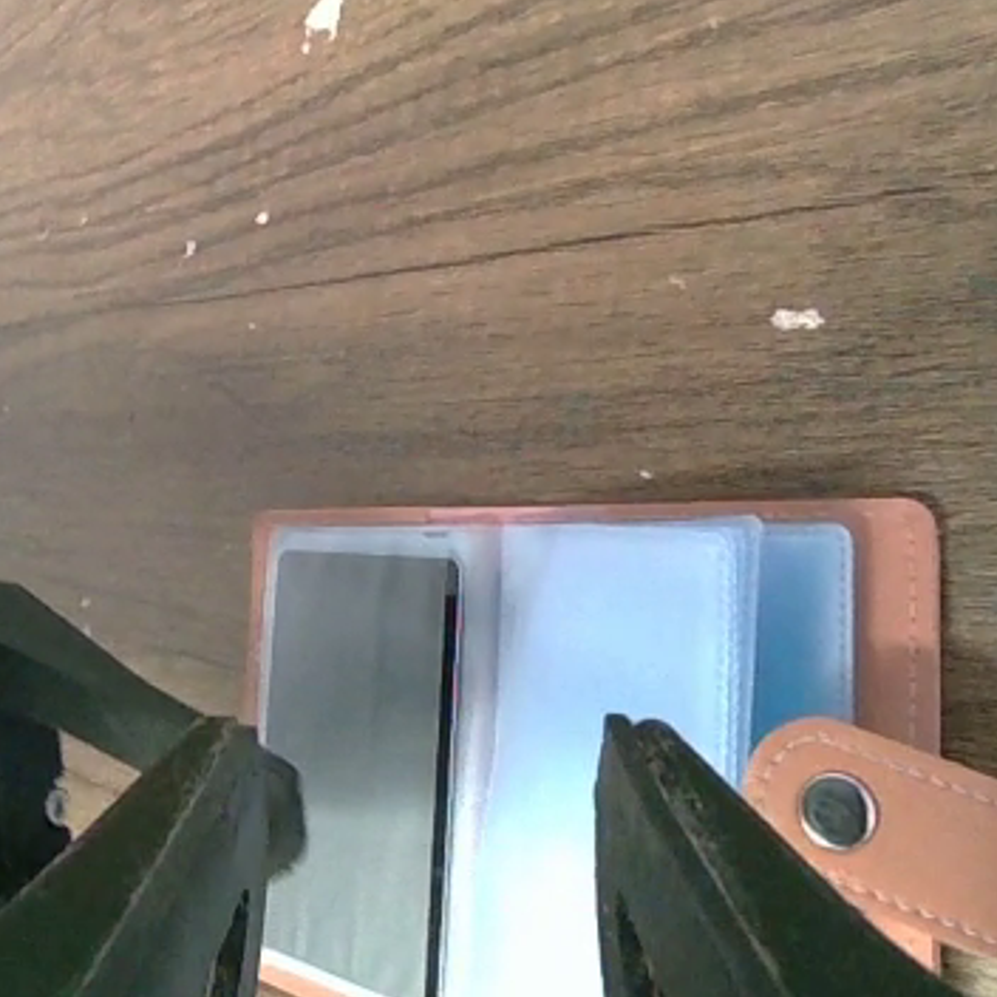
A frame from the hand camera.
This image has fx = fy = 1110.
Moving forward 11 inches along where it's aimed, does the hand stay short of the grey card at [358, 624]?
nope

Are you pointing at the grey card at [358, 624] closely enough that the miss is under 1.5 inches?
nope

